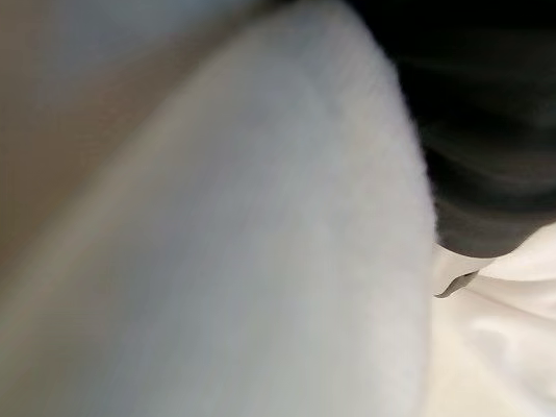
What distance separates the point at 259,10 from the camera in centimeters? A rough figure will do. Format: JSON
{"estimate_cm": 6}
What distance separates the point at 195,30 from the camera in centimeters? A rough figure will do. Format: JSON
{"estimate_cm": 6}
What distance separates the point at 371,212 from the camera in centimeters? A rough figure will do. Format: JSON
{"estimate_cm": 6}
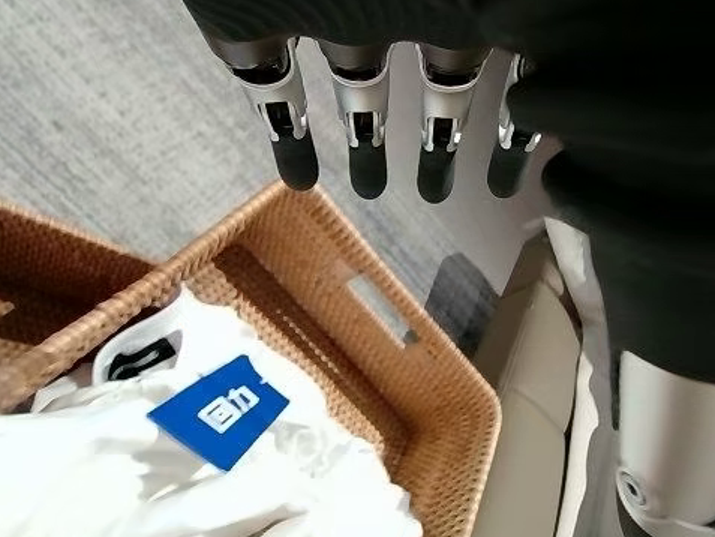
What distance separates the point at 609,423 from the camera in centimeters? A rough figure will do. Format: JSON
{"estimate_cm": 47}
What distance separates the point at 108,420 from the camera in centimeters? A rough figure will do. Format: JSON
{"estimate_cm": 21}
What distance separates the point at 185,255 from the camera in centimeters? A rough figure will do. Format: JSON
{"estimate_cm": 28}
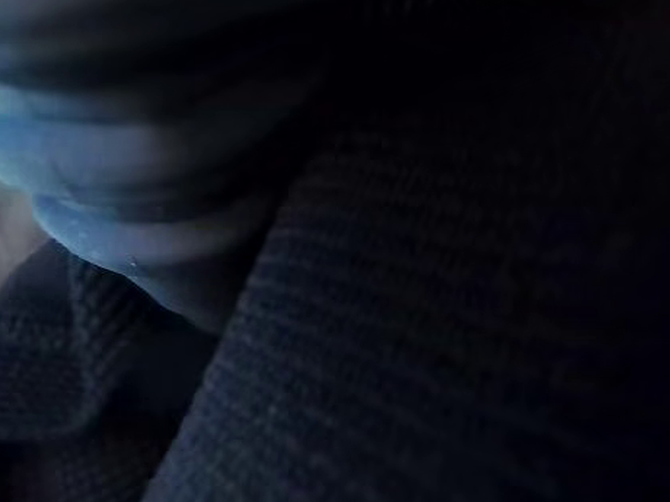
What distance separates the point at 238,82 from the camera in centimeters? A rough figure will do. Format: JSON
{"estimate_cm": 6}
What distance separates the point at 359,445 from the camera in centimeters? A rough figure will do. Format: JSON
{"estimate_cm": 5}
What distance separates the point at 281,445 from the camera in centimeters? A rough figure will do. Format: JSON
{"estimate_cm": 5}
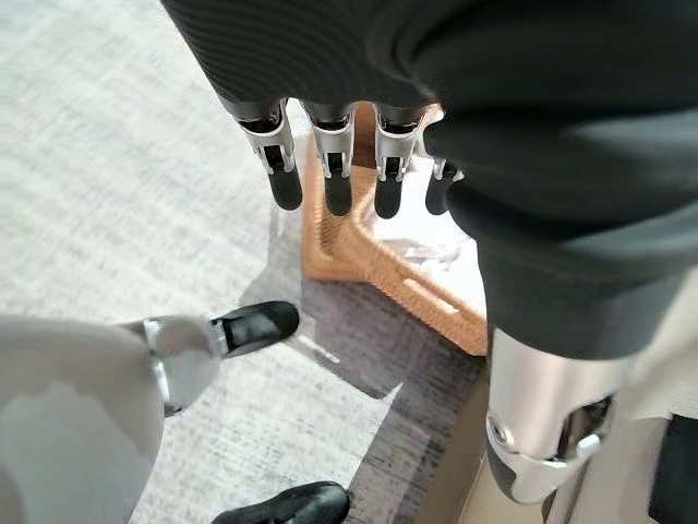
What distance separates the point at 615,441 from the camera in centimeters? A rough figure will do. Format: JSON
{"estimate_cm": 34}
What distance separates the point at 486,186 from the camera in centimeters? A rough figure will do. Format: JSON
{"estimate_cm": 6}
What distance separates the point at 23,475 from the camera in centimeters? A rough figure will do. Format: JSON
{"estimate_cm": 13}
